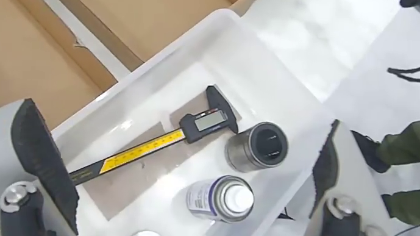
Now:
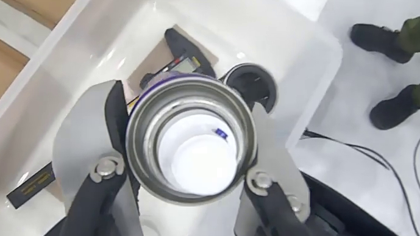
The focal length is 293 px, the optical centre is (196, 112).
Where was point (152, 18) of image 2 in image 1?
[198, 75]
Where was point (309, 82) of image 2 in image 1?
[312, 147]
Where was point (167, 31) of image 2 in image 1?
[208, 87]
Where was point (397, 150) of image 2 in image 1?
out of view
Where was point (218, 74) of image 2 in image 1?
[241, 128]
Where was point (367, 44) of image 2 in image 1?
hidden
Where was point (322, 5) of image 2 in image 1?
[325, 98]
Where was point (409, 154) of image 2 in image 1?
out of view
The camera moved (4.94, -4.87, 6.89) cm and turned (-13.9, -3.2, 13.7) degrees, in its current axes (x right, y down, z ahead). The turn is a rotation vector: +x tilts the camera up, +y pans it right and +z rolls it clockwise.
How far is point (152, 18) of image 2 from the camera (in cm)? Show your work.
Match in image 1: (198, 75)
Lens distortion: small
With the camera's turn undone = (198, 75) rotated by (13.9, 3.2, -13.7) degrees = (197, -2)
Disparity in x = 197 − 152 = 45 px
Pixels from centre = 197 − 196 = 1 px
Depth = (focal length × move right − pixels from centre × move ahead) ÷ disparity = (293 × 4.94 − 1 × 6.89) ÷ 45 = (1447.42 − 6.89) ÷ 45 = 1440.53 ÷ 45 = 32.0 cm
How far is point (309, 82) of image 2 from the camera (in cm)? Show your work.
Match in image 1: (312, 147)
Lens distortion: small
With the camera's turn undone = (312, 147) rotated by (13.9, 3.2, -13.7) degrees = (329, 45)
Disparity in y = 45 − 82 = -37 px
Pixels from centre = 45 − 112 = -67 px
Depth = (focal length × move down − pixels from centre × move ahead) ÷ disparity = (293 × (-4.87) − (-67) × 6.89) ÷ (-37) = (-1426.91 − (-461.63)) ÷ (-37) = -965.28 ÷ (-37) = 26.1 cm
